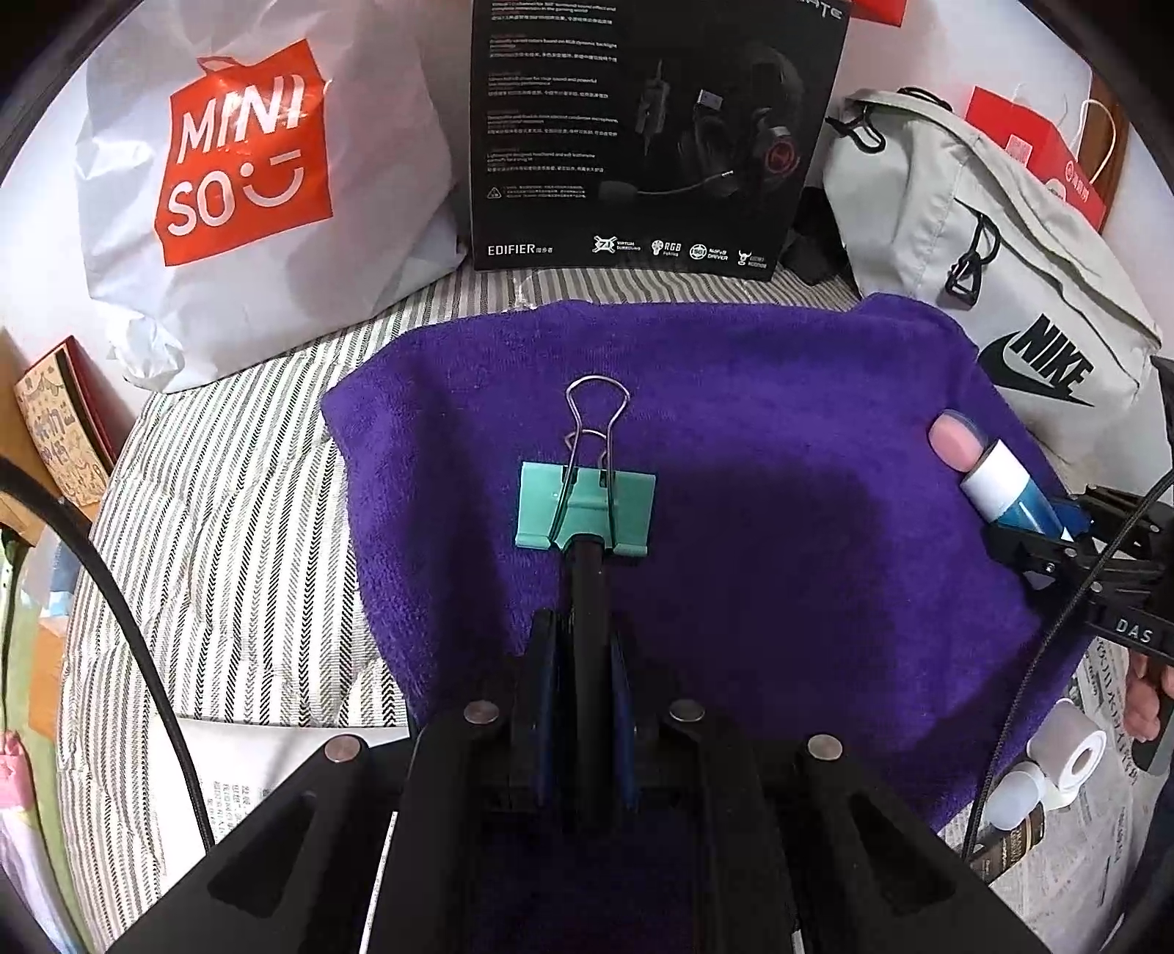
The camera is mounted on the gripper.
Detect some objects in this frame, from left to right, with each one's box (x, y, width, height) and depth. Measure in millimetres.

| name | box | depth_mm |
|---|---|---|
| purple towel | [322, 296, 737, 530] | 144 |
| pink round sponge | [929, 409, 59, 64] | 173 |

